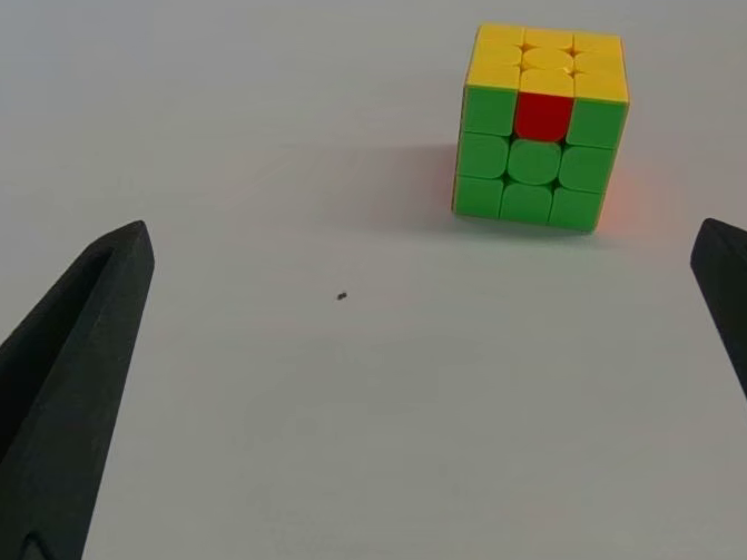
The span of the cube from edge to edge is 2.2 inches.
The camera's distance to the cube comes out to 9.6 inches.
